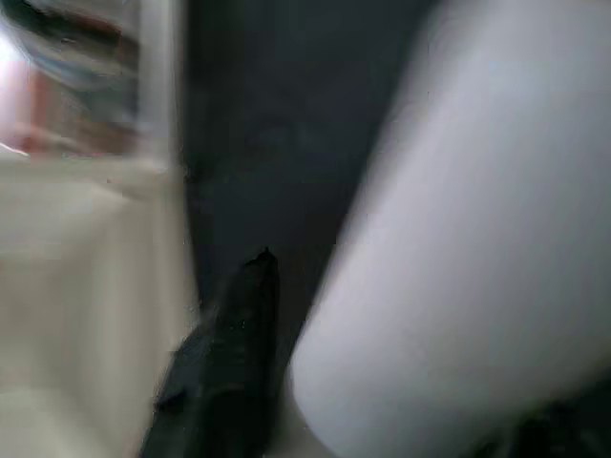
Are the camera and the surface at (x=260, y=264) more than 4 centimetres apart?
yes

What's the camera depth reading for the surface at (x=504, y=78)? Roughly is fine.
The photo places the surface at (x=504, y=78) at a depth of 10 centimetres.

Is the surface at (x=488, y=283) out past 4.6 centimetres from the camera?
yes

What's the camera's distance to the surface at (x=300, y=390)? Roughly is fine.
The camera depth at the surface at (x=300, y=390) is 7 centimetres.

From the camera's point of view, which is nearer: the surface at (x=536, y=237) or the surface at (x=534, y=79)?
Measured from the camera, the closer of the surface at (x=536, y=237) and the surface at (x=534, y=79) is the surface at (x=536, y=237).

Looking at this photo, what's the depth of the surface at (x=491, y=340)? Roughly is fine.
The estimated depth of the surface at (x=491, y=340) from the camera is 8 centimetres.

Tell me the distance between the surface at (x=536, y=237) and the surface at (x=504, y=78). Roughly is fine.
The vector from the surface at (x=536, y=237) to the surface at (x=504, y=78) has a length of 5 centimetres.

